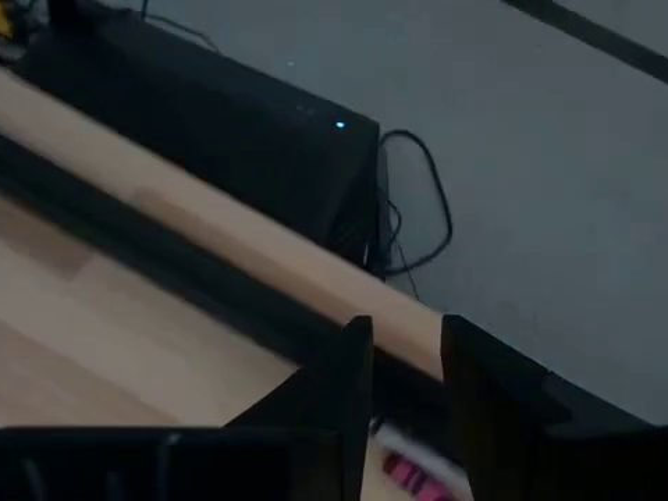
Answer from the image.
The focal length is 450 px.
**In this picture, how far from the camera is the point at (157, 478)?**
37 millimeters

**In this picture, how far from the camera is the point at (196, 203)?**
177 millimeters

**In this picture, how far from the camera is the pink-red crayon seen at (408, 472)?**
156 millimeters

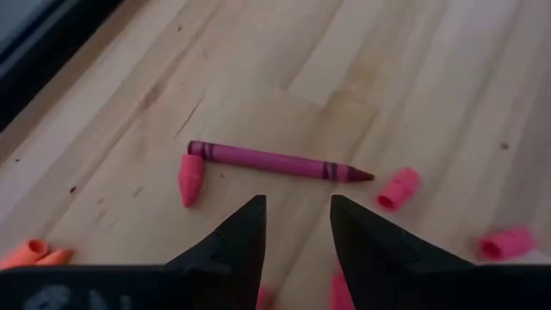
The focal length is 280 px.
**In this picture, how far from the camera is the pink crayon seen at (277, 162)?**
137 millimeters

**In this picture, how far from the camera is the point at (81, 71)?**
168 millimeters

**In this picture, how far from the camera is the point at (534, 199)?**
126 millimeters

